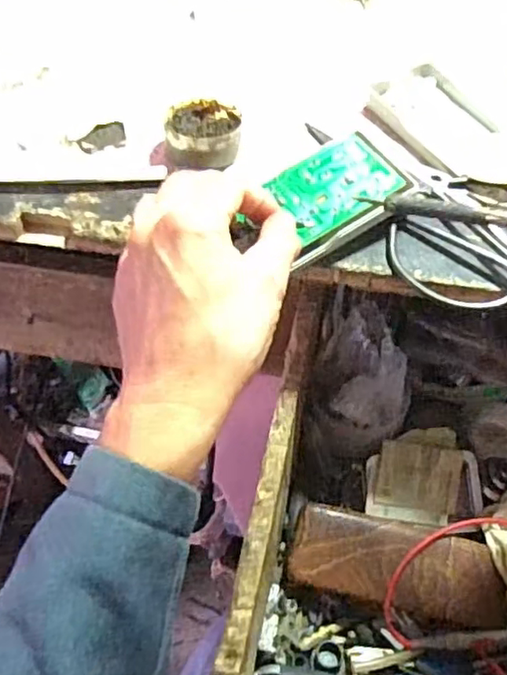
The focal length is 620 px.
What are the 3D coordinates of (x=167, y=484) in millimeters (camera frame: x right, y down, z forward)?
(-35, 60, 276)

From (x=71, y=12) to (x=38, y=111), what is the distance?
0.141 metres

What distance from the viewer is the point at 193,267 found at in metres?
0.288

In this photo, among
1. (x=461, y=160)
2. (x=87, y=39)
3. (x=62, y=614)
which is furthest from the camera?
(x=87, y=39)

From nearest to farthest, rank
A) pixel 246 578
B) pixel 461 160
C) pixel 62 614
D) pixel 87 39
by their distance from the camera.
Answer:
pixel 62 614
pixel 246 578
pixel 461 160
pixel 87 39

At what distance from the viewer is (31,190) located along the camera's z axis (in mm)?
426

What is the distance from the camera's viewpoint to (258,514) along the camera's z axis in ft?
1.287

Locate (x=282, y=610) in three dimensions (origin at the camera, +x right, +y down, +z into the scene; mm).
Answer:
(22, 180, 438)

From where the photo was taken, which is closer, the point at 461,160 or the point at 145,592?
the point at 145,592

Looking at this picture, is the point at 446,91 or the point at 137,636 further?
the point at 446,91

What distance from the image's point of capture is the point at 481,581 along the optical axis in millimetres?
425

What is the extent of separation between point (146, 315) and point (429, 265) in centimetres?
17.6

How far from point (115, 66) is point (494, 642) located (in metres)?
0.505

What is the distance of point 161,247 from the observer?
0.963 feet

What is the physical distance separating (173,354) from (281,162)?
202 millimetres

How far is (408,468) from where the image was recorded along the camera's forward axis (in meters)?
0.464

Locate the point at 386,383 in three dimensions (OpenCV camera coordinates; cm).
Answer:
(9.8, 3.2, 45.2)

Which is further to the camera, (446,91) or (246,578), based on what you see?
(446,91)

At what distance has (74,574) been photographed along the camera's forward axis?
26.6 centimetres

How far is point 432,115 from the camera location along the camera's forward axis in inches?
17.38

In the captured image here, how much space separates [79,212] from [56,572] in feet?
0.739

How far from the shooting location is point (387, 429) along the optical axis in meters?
0.464

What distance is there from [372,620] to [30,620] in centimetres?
25.7
